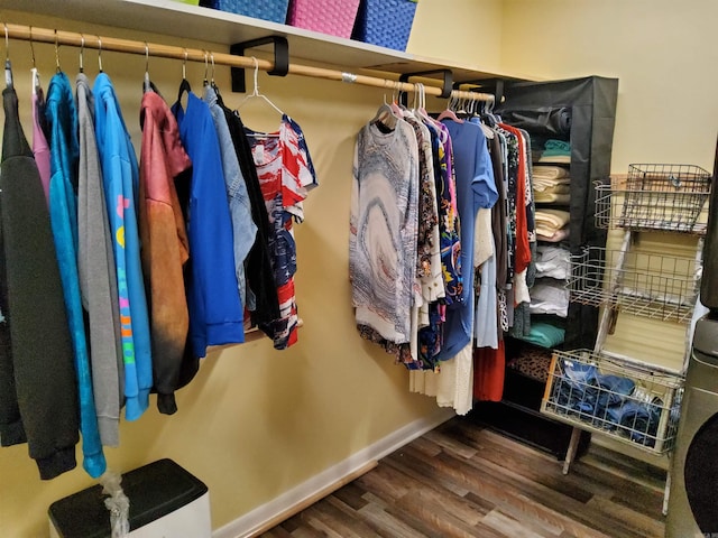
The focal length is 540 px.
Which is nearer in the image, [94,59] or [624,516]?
[94,59]

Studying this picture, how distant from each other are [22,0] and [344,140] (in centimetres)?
116

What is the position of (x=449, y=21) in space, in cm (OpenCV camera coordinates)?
(42, -115, 252)

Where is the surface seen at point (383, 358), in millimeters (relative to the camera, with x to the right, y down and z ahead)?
(112, 414, 2518)

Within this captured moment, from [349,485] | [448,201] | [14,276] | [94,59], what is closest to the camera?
[14,276]

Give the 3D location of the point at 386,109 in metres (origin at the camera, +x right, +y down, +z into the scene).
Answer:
(0.10, -0.58, 1.97)

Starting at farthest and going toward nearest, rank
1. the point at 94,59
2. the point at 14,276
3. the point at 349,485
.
1. the point at 349,485
2. the point at 94,59
3. the point at 14,276

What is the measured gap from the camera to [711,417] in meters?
1.38

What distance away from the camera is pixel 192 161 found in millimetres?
1319

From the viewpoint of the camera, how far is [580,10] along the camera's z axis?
2469mm

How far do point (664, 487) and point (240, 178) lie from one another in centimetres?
222

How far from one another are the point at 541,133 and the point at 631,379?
3.68 feet

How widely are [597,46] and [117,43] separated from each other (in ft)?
6.78

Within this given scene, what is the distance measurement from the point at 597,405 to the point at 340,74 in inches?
64.8

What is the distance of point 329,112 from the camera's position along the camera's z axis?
2078mm

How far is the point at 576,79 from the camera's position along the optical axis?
7.34ft

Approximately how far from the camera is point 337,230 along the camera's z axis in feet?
7.13

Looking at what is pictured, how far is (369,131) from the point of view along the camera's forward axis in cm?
206

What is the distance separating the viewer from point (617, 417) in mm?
2166

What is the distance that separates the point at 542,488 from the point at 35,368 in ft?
6.71

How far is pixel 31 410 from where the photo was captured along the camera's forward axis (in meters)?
1.09

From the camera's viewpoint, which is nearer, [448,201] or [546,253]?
[448,201]

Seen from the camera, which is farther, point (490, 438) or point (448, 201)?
point (490, 438)
